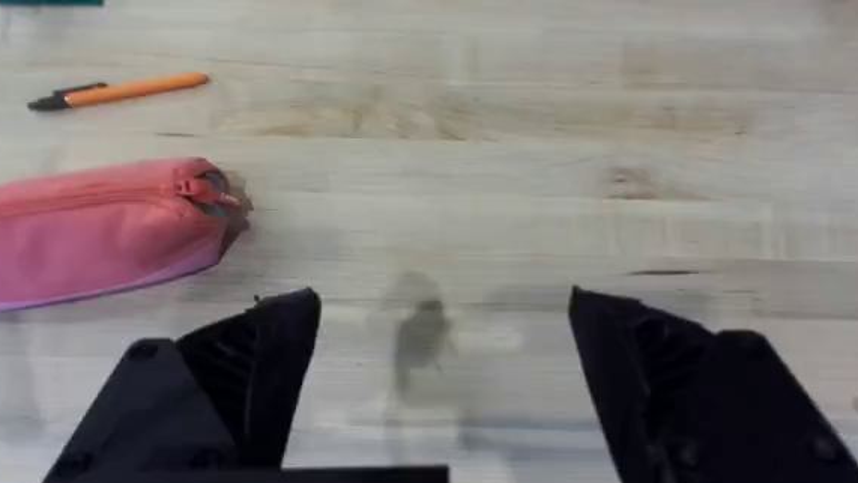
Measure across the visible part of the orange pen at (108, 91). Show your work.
Physical size ≈ 14.8 cm
Edges: (28, 105), (206, 75)
Size in pixels = sqrt((206 - 28)^2 + (105 - 75)^2) = 181 px
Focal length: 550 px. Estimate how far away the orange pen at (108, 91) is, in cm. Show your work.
Depth = focal length * physical size / size in pixels = 550 * 14.8 / 181 = 45.0 cm
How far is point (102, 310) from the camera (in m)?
0.435
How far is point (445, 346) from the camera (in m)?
0.426
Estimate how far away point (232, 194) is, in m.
0.443
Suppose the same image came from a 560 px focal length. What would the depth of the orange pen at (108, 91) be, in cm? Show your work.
Depth = focal length * physical size / size in pixels = 560 * 14.8 / 181 = 45.8 cm
